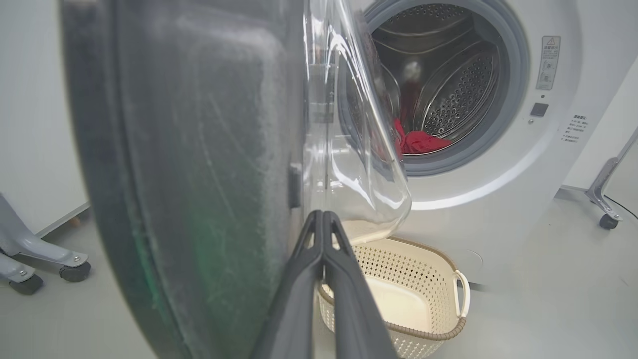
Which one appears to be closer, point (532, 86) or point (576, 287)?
point (532, 86)

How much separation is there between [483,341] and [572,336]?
289mm

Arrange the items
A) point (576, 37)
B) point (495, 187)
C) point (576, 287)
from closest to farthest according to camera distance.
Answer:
point (576, 37) < point (495, 187) < point (576, 287)

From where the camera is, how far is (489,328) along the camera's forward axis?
22.14 inches

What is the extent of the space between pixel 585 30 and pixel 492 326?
60.8 centimetres

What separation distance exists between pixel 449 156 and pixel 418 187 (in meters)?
0.082

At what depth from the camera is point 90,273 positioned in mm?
479

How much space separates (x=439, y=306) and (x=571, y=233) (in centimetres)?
92.8

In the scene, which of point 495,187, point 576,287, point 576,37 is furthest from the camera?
point 576,287

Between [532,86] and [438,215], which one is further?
[438,215]

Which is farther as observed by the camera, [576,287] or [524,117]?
[576,287]

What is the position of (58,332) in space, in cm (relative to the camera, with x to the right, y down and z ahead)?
(-45.4, 24.6, 38.6)

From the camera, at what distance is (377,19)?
0.364 metres

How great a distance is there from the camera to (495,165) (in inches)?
16.81

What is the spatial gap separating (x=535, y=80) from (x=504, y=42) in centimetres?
7.4

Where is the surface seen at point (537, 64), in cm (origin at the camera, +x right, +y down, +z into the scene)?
(31.7, -18.4, 34.1)

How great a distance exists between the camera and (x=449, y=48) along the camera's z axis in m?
0.609

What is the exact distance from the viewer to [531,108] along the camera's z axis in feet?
1.215

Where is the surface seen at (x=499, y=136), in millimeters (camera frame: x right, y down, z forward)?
(305, -91, 409)

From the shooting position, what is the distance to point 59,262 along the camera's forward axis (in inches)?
18.51

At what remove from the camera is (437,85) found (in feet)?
2.191

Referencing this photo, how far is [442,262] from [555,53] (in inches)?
15.30

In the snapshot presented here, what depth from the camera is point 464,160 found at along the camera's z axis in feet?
1.460
